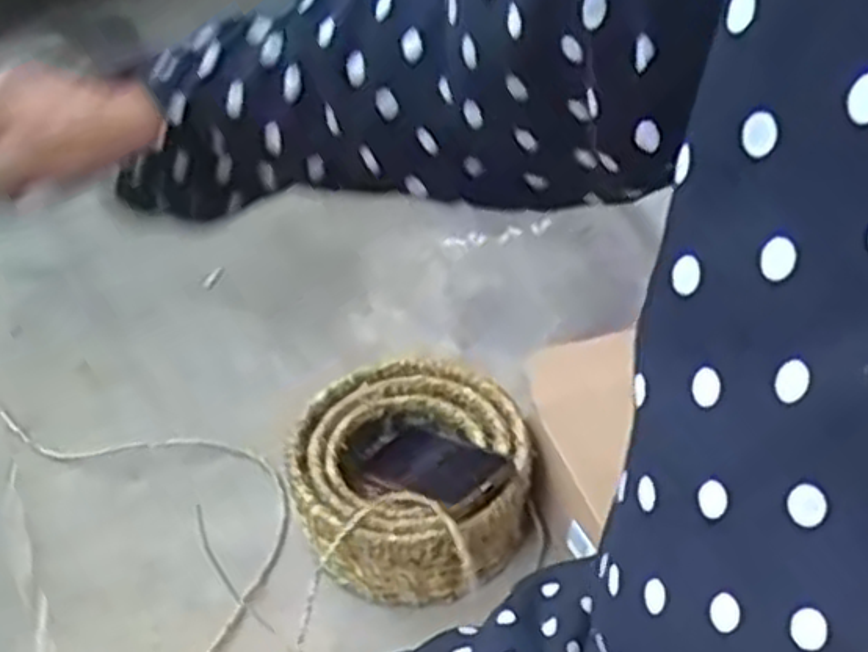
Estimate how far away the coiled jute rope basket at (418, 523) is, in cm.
94.8
